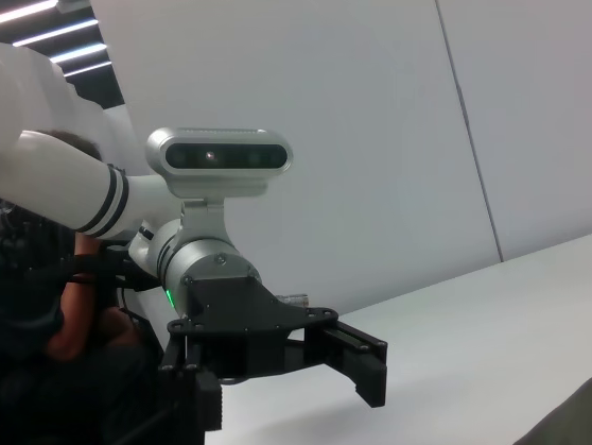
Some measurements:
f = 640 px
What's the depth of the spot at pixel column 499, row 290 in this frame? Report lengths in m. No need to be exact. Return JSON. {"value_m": 0.73}
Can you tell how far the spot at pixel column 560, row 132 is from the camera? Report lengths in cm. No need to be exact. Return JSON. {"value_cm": 85}
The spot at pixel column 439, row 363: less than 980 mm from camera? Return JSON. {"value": true}
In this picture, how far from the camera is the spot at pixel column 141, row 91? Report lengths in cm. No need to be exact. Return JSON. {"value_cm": 80}
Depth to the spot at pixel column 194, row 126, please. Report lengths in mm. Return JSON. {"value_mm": 813}
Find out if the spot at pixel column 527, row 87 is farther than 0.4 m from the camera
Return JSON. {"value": true}
